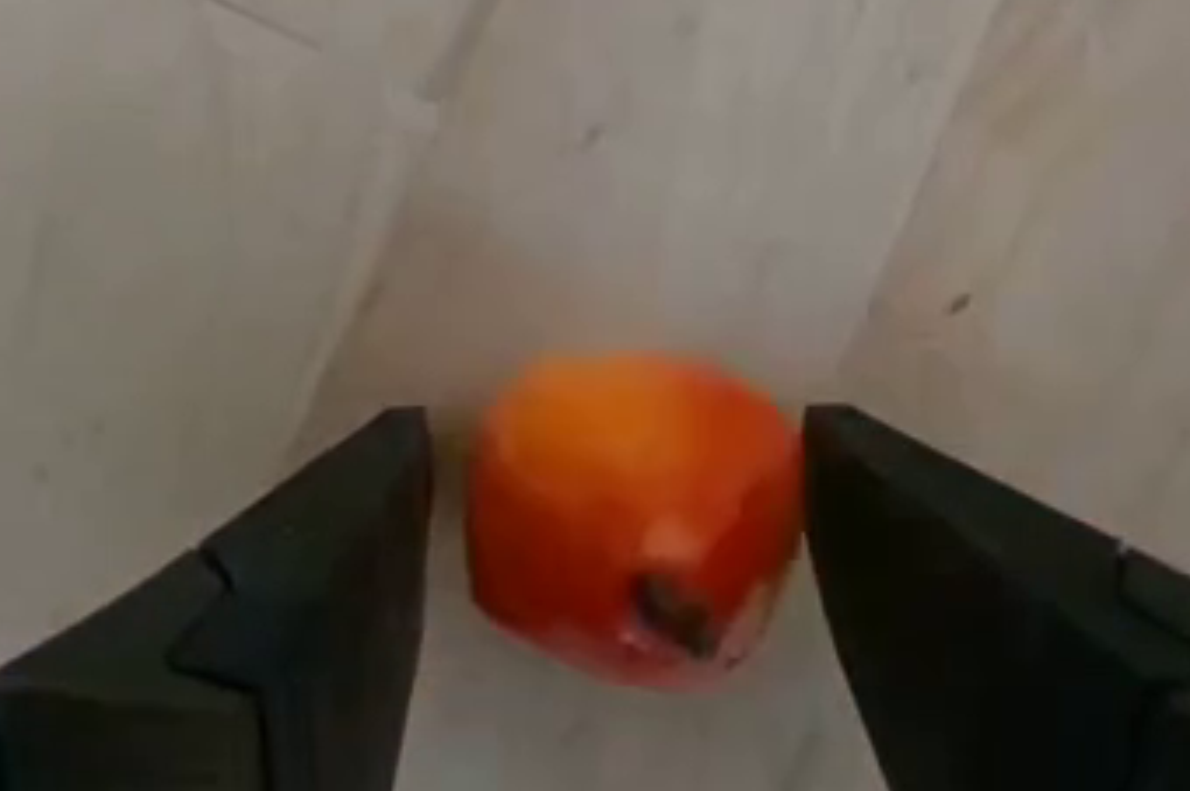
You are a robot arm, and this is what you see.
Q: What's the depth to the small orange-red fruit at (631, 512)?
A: 9.2cm
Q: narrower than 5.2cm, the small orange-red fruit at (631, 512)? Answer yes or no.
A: yes
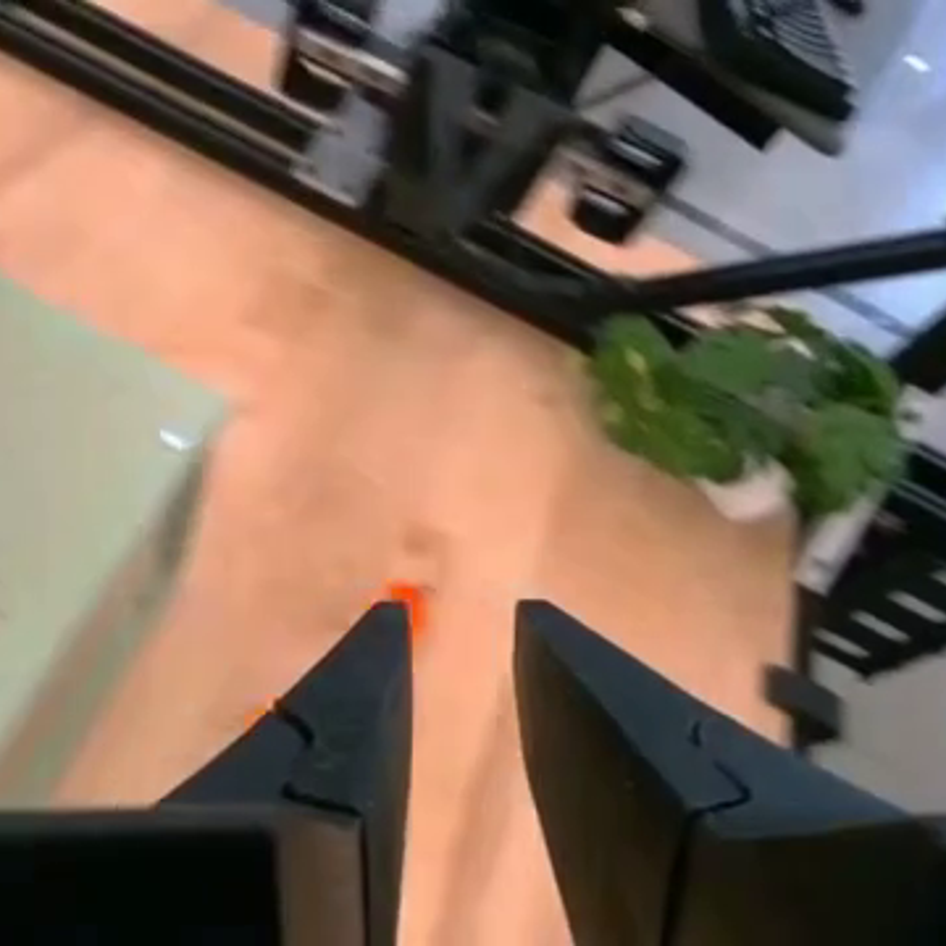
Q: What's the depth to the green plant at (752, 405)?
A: 54.6cm
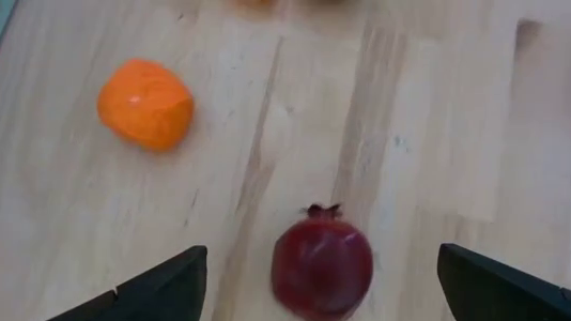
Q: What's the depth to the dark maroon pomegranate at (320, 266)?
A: 13.9cm
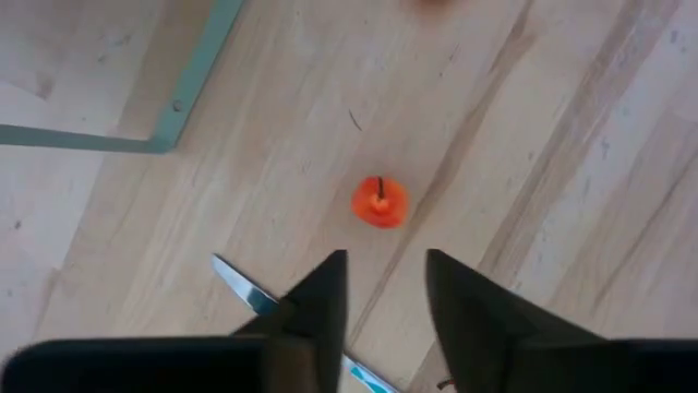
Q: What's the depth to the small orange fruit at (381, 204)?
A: 18.5cm
